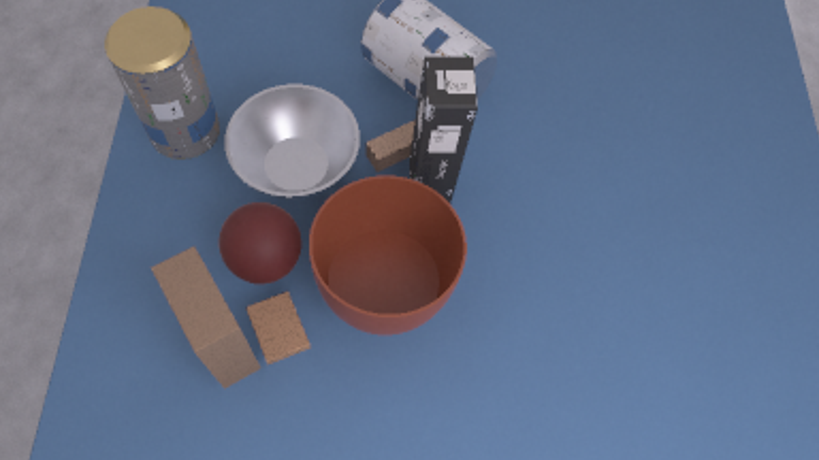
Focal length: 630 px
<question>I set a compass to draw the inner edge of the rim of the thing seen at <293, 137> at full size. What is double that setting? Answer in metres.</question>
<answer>0.109</answer>
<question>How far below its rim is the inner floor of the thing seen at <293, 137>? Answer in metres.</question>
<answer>0.039</answer>
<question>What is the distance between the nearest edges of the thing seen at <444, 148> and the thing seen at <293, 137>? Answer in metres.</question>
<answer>0.046</answer>
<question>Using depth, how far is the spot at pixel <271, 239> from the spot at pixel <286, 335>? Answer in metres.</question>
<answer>0.080</answer>
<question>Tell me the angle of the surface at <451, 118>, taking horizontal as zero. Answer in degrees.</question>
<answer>89</answer>
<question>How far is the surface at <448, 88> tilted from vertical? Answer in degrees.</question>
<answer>90</answer>
